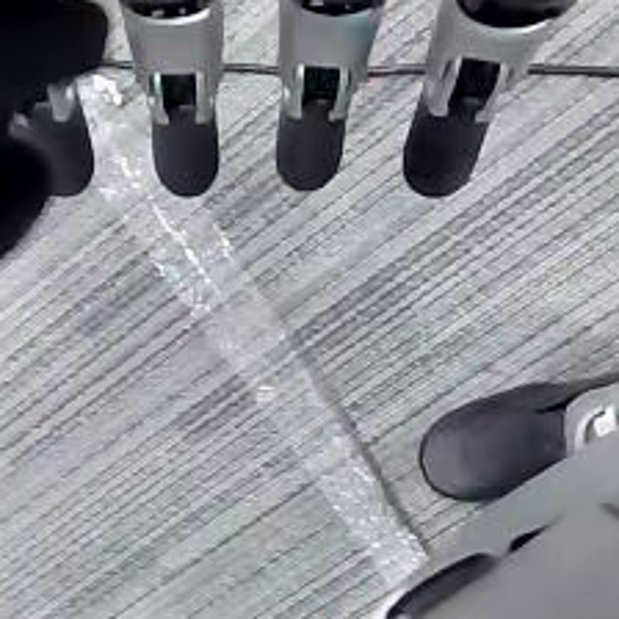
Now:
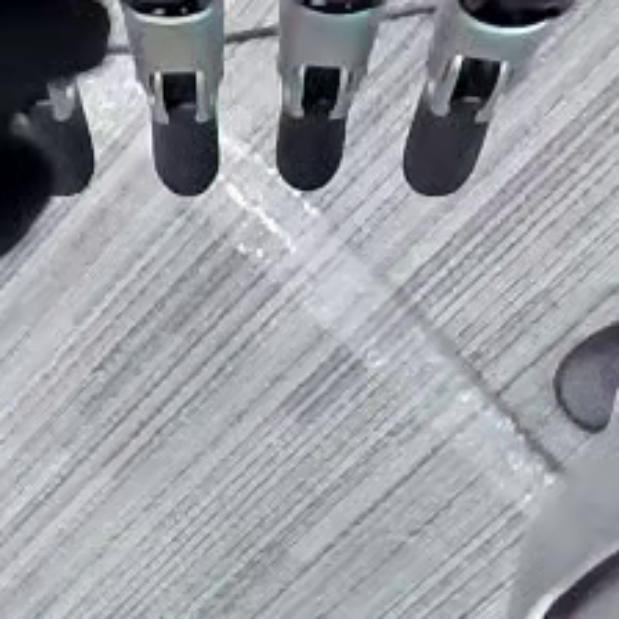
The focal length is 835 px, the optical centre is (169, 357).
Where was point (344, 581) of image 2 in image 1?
[203, 594]
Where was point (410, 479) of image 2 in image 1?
[277, 510]
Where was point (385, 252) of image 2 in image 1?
[288, 296]
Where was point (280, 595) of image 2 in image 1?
[144, 597]
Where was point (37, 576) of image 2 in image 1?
out of view
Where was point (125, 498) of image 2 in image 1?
[18, 485]
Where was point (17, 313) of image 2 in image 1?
out of view
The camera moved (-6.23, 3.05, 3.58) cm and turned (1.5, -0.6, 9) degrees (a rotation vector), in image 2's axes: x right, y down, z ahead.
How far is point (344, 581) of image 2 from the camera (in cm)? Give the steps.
Match in image 1: (203, 594)
Lens distortion: small
Corrected for the turn = (203, 594) rotated by (-1.5, 0.6, -9) degrees = (251, 609)
Disparity in x = 251 - 344 = -93 px
Pixels from centre = 251 - 169 = 82 px
Depth = (focal length * move right - pixels from centre * move ahead) / disparity = (835 * (-6.23) - 82 * 3.58) / (-93) = (-5202.05 - 293.56) / (-93) = -5495.61 / (-93) = 59.1 cm
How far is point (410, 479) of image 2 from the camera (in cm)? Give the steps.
Match in image 1: (277, 510)
Lens distortion: small
Corrected for the turn = (277, 510) rotated by (-1.5, 0.6, -9) degrees = (311, 513)
Disparity in x = 311 - 410 = -99 px
Pixels from centre = 311 - 169 = 142 px
Depth = (focal length * move right - pixels from centre * move ahead) / disparity = (835 * (-6.23) - 142 * 3.58) / (-99) = (-5202.05 - 508.36) / (-99) = -5710.41 / (-99) = 57.7 cm
